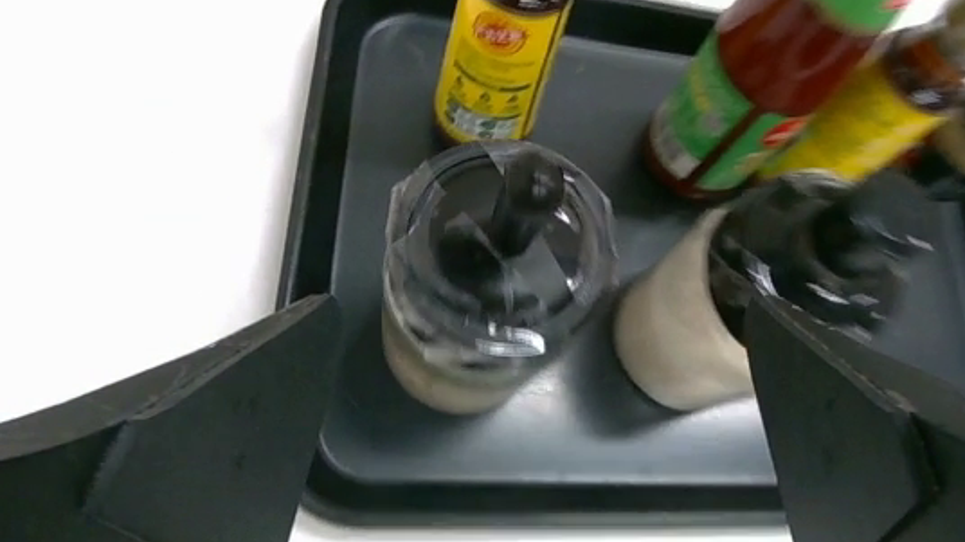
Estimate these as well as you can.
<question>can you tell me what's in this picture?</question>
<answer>a gripper with two dark fingers is over a black tray holding some sauce bottles with colourful labels and two pale containers with clear, shiny upper parts and black tops.</answer>
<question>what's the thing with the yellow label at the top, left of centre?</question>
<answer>a bottle</answer>
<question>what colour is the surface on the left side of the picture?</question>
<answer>white</answer>
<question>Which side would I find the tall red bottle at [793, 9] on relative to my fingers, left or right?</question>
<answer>right</answer>
